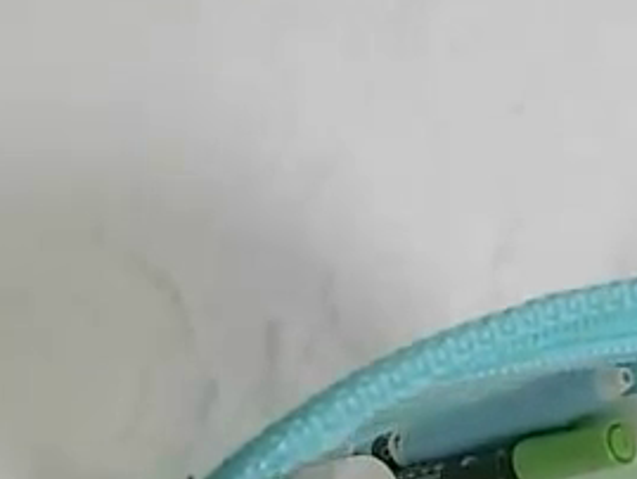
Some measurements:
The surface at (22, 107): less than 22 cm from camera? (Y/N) N
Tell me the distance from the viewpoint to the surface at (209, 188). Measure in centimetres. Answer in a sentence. I'd estimate 36.6 cm.
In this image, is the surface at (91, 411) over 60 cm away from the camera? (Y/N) N
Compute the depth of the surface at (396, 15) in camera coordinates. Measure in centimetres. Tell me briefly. Depth: 39.7 cm.
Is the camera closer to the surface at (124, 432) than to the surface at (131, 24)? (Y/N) Y
